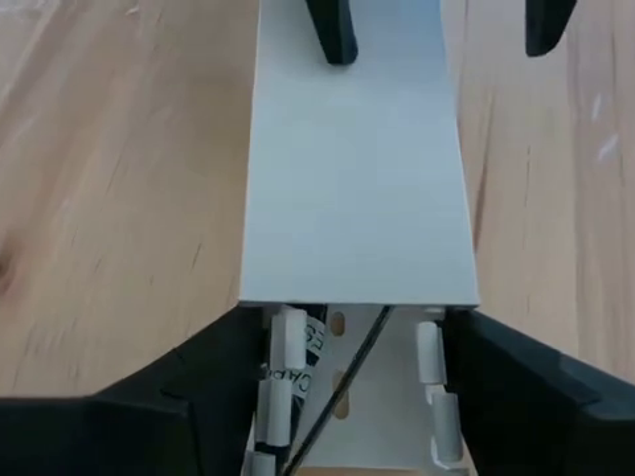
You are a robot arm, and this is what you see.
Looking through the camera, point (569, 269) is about 0.150m away.
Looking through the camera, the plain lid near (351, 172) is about 0.102m away.
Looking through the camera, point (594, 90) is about 0.177m away.
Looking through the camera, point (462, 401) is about 0.079m away.
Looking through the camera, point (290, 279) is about 0.092m away.
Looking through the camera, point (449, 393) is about 0.082m away.
